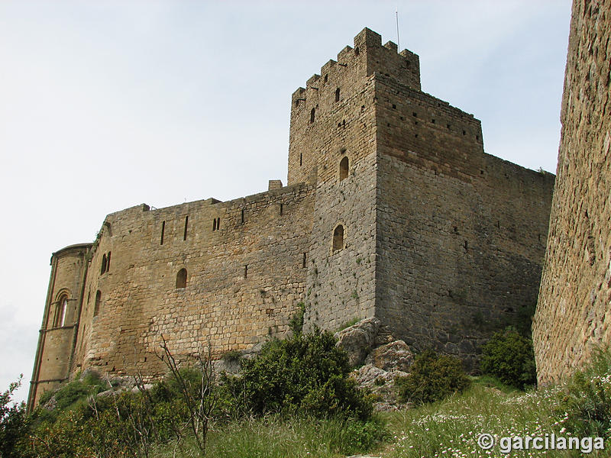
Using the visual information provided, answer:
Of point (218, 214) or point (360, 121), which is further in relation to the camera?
point (218, 214)

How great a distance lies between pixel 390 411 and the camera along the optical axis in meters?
11.5

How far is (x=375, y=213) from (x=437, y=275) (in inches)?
90.5

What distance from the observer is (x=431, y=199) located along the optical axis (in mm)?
16922

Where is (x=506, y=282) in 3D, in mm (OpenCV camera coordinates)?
(5755, 1540, 17594)

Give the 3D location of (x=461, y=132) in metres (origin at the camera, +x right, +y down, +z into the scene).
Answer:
(4.73, -2.92, 18.62)

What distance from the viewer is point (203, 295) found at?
794 inches

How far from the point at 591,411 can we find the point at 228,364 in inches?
538

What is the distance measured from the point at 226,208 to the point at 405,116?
712cm

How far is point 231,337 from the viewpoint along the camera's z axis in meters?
18.9

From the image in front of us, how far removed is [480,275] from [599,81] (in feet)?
38.9

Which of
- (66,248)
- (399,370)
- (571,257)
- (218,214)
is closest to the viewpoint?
(571,257)

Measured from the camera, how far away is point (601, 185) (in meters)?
5.68

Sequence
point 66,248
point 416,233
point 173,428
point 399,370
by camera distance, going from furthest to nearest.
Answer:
1. point 66,248
2. point 416,233
3. point 399,370
4. point 173,428

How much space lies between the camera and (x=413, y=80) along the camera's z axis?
20641mm

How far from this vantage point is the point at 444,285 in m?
16.0

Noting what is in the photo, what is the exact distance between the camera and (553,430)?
18.9ft

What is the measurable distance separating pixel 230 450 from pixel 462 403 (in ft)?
12.4

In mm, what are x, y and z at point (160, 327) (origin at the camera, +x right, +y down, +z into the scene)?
(-4881, 3292, 20641)

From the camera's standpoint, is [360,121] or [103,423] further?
[360,121]

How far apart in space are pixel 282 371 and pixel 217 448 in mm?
3059

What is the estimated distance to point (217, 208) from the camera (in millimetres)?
21406
